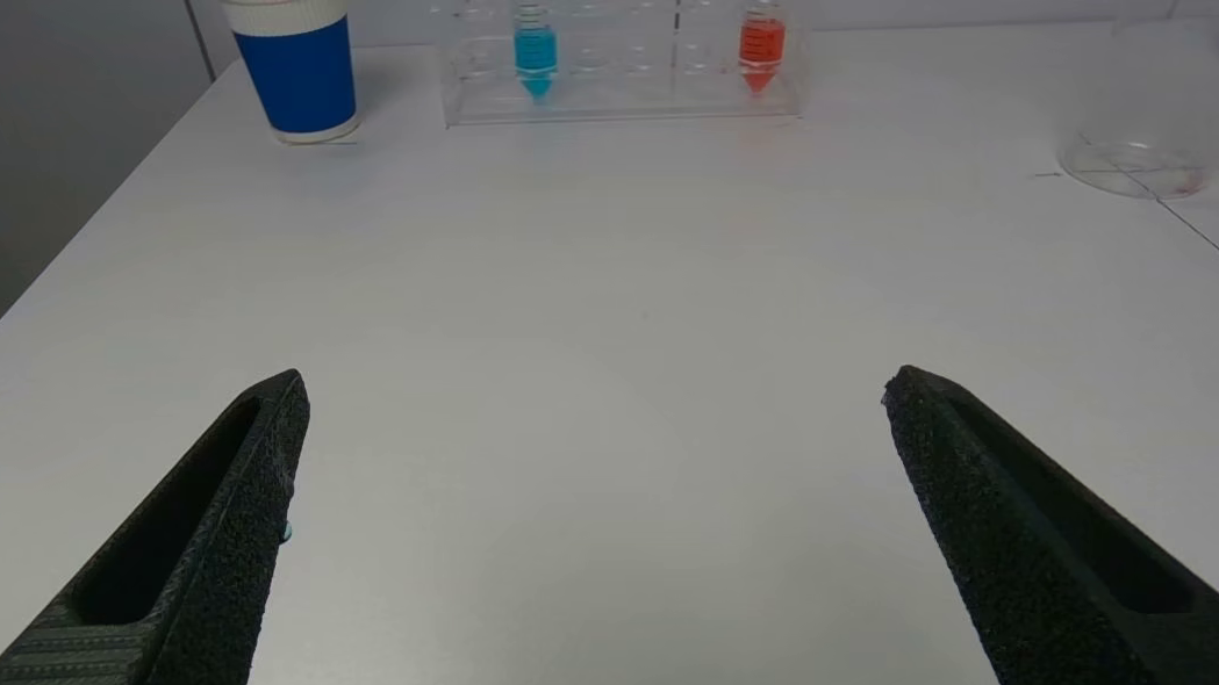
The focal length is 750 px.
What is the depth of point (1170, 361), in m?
0.306
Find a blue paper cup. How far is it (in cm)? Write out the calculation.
Pixel: (296, 63)
Opposite edges: (248, 73), (352, 63)
Size in pixels = sqrt((352 - 248)^2 + (73 - 63)^2) = 104 px
Actual size: about 6.5 cm
Depth = focal length * actual size / size in pixels = 750 * 6.5 / 104 = 46.9 cm
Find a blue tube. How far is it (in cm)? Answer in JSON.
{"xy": [536, 48], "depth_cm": 49.3}
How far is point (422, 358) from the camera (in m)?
0.329
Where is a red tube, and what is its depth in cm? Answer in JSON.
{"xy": [761, 43], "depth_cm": 47.2}
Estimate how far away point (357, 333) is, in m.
0.344
